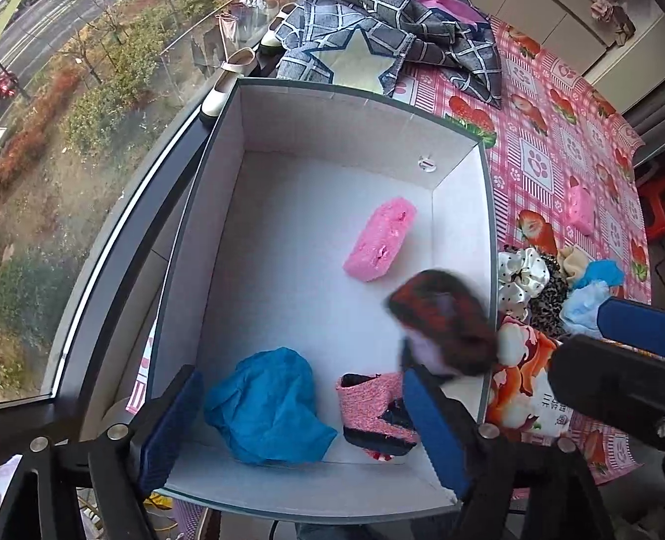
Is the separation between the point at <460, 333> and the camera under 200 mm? Yes
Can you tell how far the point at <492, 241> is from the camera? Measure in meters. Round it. Roughly 0.20 m
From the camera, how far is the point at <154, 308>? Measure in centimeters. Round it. Roughly 74 cm
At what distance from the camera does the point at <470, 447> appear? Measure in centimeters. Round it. Roughly 6 cm
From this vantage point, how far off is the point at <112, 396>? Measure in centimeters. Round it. Roughly 63 cm
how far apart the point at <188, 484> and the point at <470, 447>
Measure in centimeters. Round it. Roughly 16 cm
